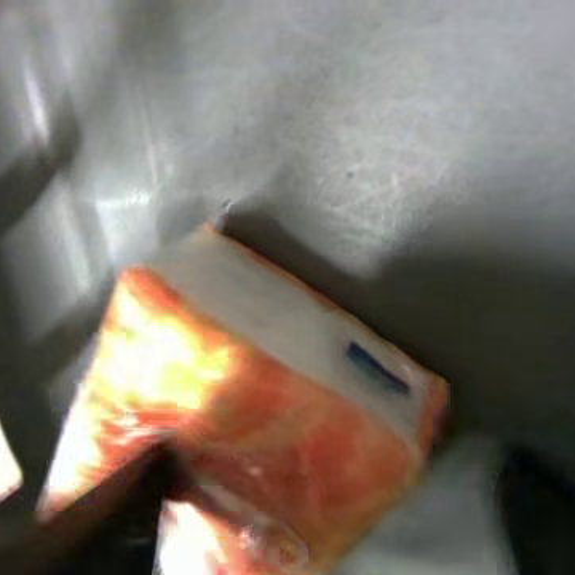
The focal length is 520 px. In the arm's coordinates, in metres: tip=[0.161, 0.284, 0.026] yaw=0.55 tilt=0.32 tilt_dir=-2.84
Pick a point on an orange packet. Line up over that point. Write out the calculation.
Orange packet: at (251, 417)
Where the gripper would land: (328, 471)
Gap right in the image: about -0.008 m
Gap up in the image: about 0.019 m
Image right, in the arm's axes = (cos(yaw), sin(yaw)) = (cos(0.55), sin(0.55)) = (0.853, 0.523)
Image up, in the arm's axes = (-sin(yaw), cos(yaw)) = (-0.523, 0.853)
Move = gap right * image right + gap up * image up = -0.008 * (0.853, 0.523) + 0.019 * (-0.523, 0.853) = (-0.017, 0.012) m
New position = tip + move = (0.161, 0.284) + (-0.017, 0.012) = (0.144, 0.296) m
Length of the move = sqrt((-0.017)^2 + 0.012^2) = 0.021 m
Lined up before moving (within 0.02 m)? 0.021 >= 0.02, so no
